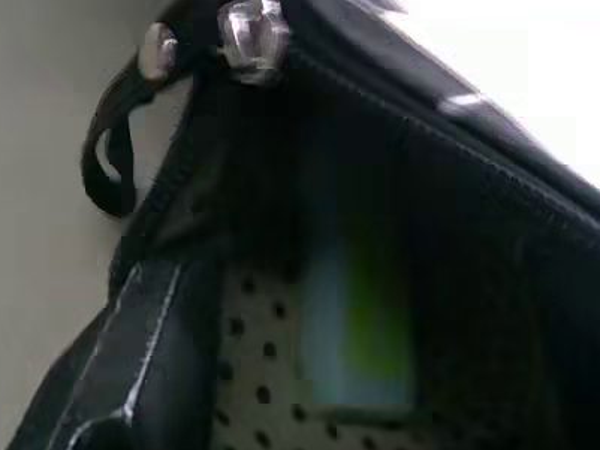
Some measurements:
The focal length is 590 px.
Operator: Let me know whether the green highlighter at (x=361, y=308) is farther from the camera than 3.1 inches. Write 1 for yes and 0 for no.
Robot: 1
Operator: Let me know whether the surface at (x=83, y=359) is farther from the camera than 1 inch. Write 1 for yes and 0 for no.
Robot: 1
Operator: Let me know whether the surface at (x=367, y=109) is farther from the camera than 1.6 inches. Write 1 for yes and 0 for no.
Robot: 1
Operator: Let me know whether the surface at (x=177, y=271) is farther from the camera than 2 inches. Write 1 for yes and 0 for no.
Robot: 1
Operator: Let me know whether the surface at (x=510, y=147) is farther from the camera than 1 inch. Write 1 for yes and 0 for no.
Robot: 1
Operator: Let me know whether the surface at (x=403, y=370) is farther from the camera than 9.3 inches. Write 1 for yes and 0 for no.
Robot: 0
